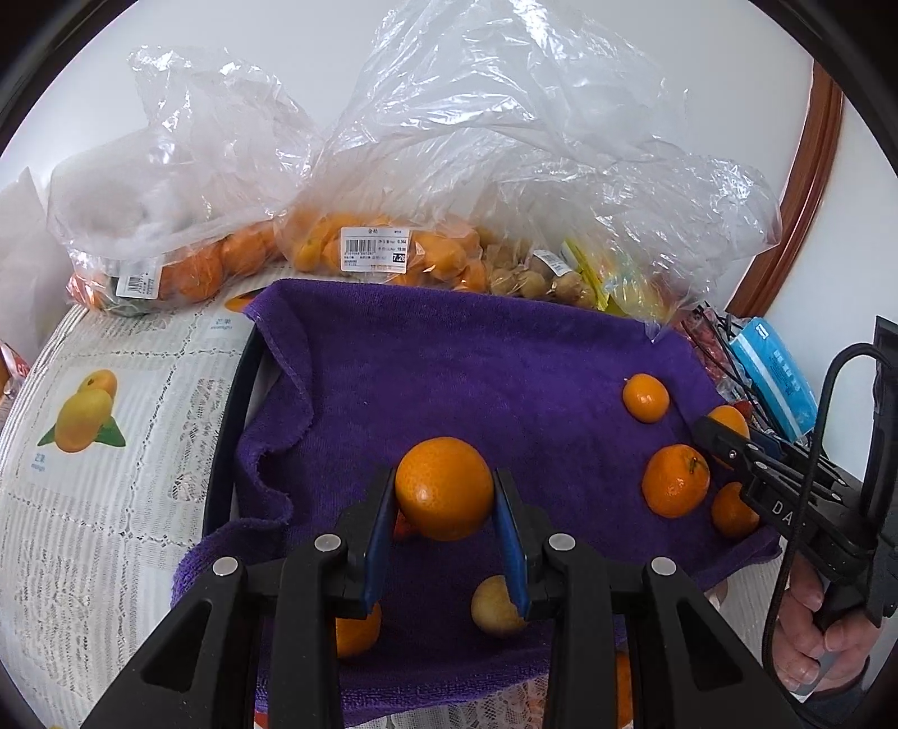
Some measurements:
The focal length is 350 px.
will need to grip the round orange near (x=444, y=481), how wide is it
Give it in centimetres. Number only.
2.9
Find the distance between the pale yellow fruit near (x=494, y=611) and the camera. Give it in centimetres. Number only.
10.6
The purple towel and the round orange near (x=444, y=481): which is further from the camera?
purple towel
